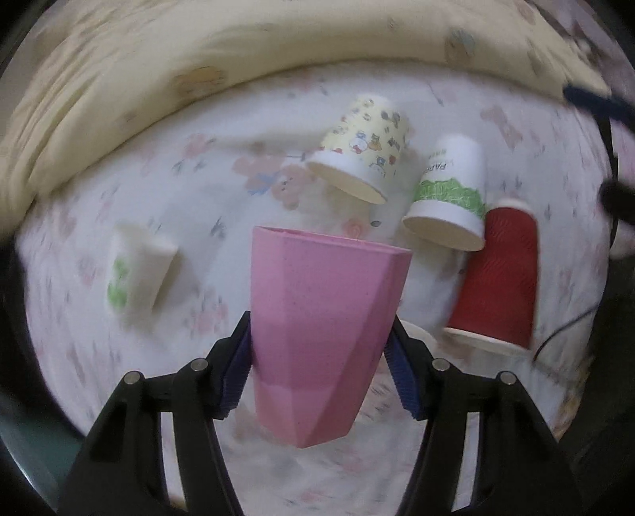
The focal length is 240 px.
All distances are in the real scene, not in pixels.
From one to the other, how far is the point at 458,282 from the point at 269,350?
0.19 m

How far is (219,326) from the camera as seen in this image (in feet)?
0.68

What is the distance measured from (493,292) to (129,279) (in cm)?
29.4

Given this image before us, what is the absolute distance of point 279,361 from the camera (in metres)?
0.09

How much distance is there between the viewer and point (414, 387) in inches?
2.66

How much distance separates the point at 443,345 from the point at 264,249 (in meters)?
0.20

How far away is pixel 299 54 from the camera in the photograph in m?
0.20

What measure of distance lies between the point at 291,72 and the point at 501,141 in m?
0.26

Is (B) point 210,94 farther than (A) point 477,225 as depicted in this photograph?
Yes

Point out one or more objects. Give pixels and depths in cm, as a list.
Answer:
- faceted pink cup [322,334]: 8.5 cm

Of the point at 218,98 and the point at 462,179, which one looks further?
the point at 218,98

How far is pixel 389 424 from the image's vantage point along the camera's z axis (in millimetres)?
197

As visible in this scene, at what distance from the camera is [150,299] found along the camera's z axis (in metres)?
0.20

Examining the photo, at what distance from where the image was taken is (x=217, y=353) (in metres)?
0.08

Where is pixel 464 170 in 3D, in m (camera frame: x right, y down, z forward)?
(0.110, -0.063, 0.153)

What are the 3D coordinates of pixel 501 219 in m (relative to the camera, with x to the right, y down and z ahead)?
(0.153, -0.029, 0.162)

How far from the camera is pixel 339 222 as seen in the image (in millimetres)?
218

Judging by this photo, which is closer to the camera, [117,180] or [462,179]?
[462,179]
